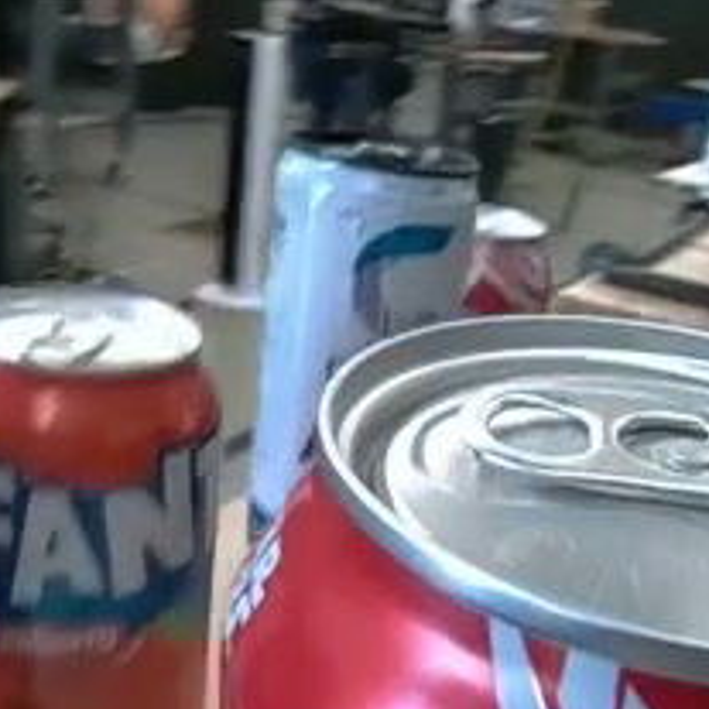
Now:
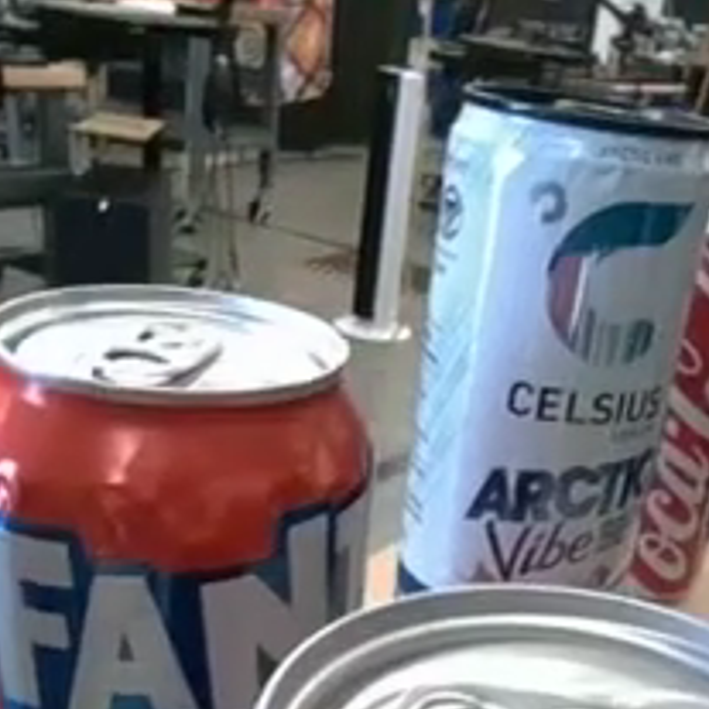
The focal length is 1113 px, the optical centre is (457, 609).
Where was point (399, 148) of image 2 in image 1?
[256, 118]
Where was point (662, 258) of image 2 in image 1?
[438, 265]
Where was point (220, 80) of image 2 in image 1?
[71, 40]
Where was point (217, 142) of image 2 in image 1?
[70, 103]
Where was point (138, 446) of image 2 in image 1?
[57, 406]
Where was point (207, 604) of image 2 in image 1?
[108, 513]
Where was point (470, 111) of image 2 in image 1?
[291, 152]
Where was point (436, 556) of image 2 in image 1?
[278, 492]
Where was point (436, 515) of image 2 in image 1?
[277, 460]
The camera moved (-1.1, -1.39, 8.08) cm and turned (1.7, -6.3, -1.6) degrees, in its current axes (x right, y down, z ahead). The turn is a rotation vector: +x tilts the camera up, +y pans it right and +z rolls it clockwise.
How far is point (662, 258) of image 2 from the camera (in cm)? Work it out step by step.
In image 1: (438, 265)
Lens distortion: small
Without the rotation = (438, 265) rotated by (-1.7, 6.3, 1.6) degrees = (569, 301)
Parallax in x = 569 - 662 = -93 px
Pixels from centre = 569 - 457 = 112 px
Depth = (focal length * move right - pixels from centre * move ahead) / parallax = (1113 * (-1.1) - 112 * 8.08) / (-93) = (-1224.3 - 904.96) / (-93) = -2129.26 / (-93) = 22.9 cm
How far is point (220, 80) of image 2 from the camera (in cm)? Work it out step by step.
In image 1: (71, 40)
Lens distortion: small
Without the rotation = (71, 40) rotated by (-1.7, 6.3, 1.6) degrees = (223, 89)
Parallax in y = 89 - 80 = 9 px, too small to triangulate
Depth by eye ~ 407.4 cm
